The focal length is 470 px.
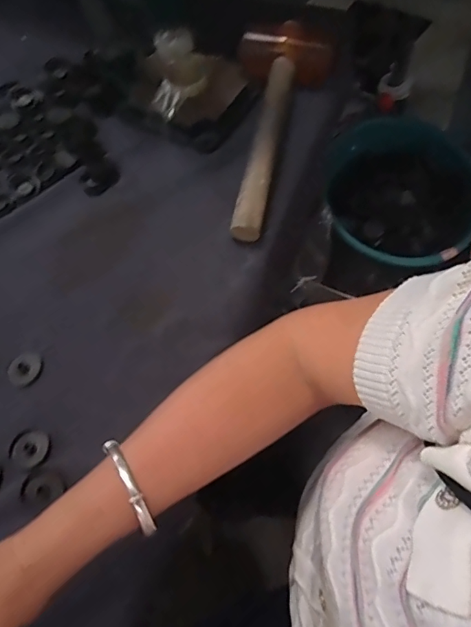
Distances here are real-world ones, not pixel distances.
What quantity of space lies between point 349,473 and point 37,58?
0.697 metres

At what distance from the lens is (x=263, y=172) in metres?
0.470

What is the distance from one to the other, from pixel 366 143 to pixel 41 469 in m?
0.669

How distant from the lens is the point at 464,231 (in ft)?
2.324

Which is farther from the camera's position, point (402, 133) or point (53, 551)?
point (402, 133)

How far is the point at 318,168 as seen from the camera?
72.7cm

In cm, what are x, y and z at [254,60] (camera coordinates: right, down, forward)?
(2.3, -30.8, 54.3)

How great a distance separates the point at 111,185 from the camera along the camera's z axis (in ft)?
1.744

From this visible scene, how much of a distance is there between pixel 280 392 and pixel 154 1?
0.405m

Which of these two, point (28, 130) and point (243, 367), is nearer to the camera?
point (243, 367)

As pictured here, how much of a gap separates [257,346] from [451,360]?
0.449 feet

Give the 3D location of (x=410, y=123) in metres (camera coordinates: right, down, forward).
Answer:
(0.301, -0.325, 0.759)

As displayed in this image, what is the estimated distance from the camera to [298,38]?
53.0cm

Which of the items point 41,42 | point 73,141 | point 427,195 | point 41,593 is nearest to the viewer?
point 41,593

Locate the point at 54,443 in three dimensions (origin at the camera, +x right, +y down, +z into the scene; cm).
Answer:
(-15.1, 10.8, 41.2)

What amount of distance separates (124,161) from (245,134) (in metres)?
0.145

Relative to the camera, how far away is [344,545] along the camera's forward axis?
0.252 m

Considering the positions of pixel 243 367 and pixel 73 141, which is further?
pixel 73 141

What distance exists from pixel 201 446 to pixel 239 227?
23.0 centimetres

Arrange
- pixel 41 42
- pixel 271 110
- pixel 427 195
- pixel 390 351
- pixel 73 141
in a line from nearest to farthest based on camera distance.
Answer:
1. pixel 390 351
2. pixel 271 110
3. pixel 73 141
4. pixel 41 42
5. pixel 427 195

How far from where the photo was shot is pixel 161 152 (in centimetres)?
55.0

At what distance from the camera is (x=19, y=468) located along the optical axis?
1.335 ft

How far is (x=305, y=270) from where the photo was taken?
29.67 inches
